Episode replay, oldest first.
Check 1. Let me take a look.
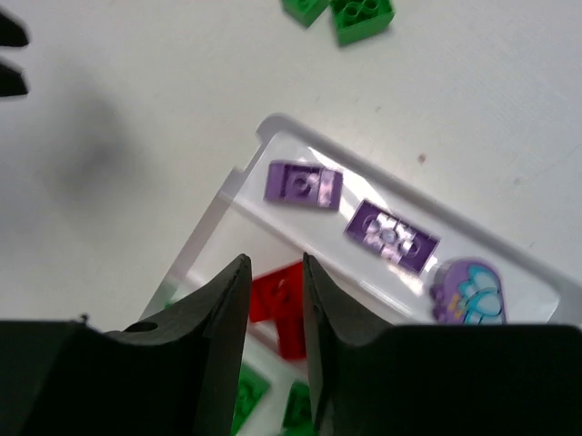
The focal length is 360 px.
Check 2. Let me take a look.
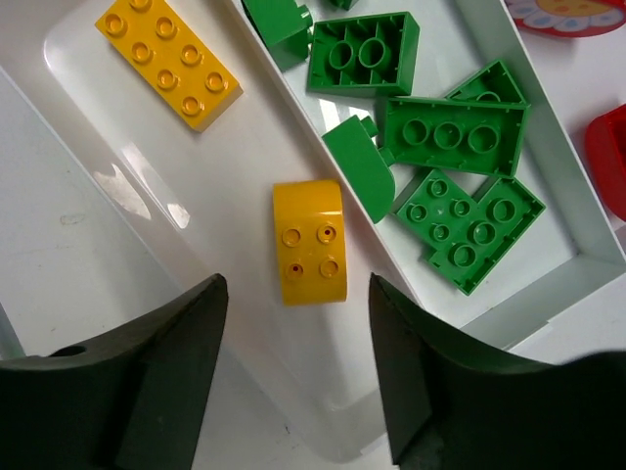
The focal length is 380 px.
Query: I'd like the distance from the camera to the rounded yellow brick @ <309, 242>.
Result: 17.9 centimetres.
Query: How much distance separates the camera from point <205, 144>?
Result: 20.5 centimetres.
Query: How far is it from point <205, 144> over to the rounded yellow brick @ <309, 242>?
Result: 8.0 centimetres.
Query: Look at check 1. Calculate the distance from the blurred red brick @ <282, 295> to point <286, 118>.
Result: 15.6 centimetres.
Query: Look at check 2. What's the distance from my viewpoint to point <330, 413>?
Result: 22.7 centimetres.
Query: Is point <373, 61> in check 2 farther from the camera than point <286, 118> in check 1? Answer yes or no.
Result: No.
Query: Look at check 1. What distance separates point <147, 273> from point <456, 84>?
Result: 31.6 centimetres.
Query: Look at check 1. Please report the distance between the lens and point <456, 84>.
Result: 28.8 centimetres.
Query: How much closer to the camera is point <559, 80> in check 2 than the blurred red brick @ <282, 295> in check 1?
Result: 5.0 centimetres.
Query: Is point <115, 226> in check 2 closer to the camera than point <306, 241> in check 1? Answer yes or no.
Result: Yes.
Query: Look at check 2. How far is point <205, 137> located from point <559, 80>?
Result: 19.4 centimetres.
